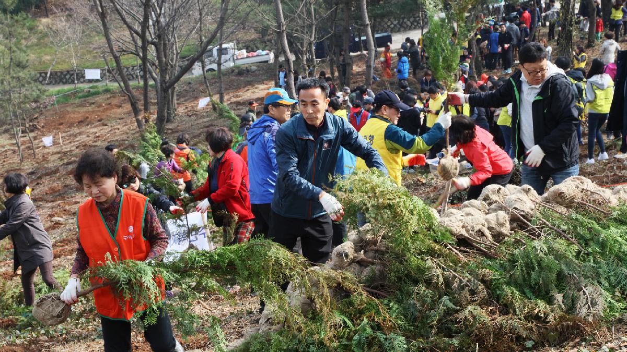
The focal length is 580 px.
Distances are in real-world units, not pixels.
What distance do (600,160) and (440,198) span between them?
570 centimetres

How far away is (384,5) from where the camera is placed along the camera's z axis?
22438 mm

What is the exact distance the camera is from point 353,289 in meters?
3.75

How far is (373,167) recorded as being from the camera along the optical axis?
3941mm

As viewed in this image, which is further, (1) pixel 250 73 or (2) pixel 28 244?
(1) pixel 250 73

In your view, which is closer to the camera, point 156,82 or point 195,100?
point 156,82

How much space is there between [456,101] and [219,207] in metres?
2.55

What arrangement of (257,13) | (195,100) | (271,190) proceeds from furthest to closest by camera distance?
(195,100) → (257,13) → (271,190)

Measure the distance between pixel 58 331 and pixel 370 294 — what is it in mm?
4024

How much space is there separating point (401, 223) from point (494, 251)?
979mm

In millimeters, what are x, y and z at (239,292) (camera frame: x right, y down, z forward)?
(-771, 1216, 6043)

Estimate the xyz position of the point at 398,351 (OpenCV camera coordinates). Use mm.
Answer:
(503, 1039, 3430)

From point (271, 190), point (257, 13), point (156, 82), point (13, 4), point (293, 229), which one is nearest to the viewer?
point (293, 229)

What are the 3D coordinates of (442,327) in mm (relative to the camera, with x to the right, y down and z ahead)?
(807, 950, 3631)

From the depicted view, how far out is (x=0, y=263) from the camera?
9961 mm

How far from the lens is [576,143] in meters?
5.30

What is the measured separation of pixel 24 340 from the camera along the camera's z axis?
240 inches

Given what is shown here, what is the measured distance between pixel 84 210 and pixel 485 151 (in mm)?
3667

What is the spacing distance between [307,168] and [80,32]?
96.1 feet

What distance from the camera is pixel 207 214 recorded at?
8359mm

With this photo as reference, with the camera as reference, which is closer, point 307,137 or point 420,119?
point 307,137

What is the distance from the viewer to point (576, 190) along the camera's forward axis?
15.6 ft

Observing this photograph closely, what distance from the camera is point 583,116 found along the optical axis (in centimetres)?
1059
